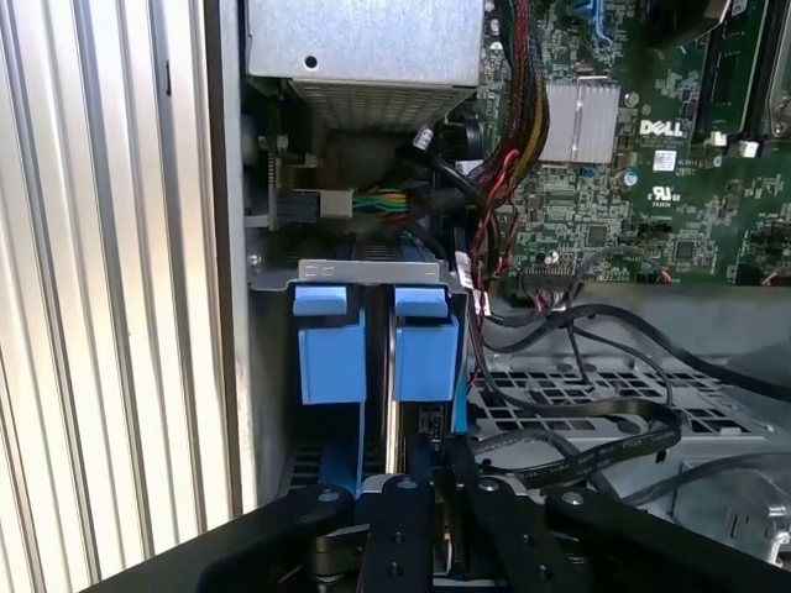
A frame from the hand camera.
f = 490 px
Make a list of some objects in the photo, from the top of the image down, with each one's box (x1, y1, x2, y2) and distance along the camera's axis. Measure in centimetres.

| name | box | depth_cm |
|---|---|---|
| corrugated metal panel | [0, 0, 231, 592] | 32.1 |
| green motherboard | [477, 0, 791, 285] | 29.2 |
| silver metal power supply | [247, 0, 484, 131] | 13.0 |
| multicolored wire bundle | [472, 0, 550, 205] | 21.4 |
| silver heat sink | [540, 79, 620, 164] | 27.0 |
| white cable connector | [413, 126, 434, 152] | 24.2 |
| white cable connector | [455, 159, 483, 177] | 24.6 |
| black flat cable | [409, 188, 470, 220] | 23.0 |
| multicolored wire bundle | [352, 189, 408, 214] | 21.7 |
| black flat cable | [399, 219, 449, 261] | 23.5 |
| black flat cable | [566, 246, 664, 306] | 29.6 |
| black flat cable | [484, 310, 551, 329] | 29.9 |
| black flat cable | [470, 429, 620, 500] | 23.5 |
| black flat cable | [622, 452, 791, 507] | 22.8 |

